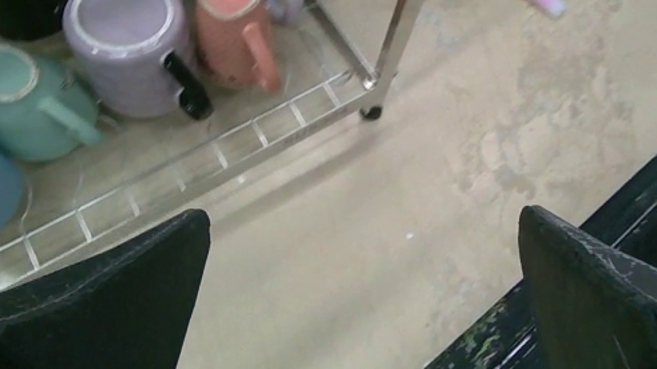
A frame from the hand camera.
Tap the handle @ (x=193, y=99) on its left side, camera view. Does the handle end up farther or closer, relative to the mug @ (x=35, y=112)?
Answer: farther
If a sheet were pulled sideways across the picture so it covered the handle before the mug, which side would it come from, left or right?
Answer: right
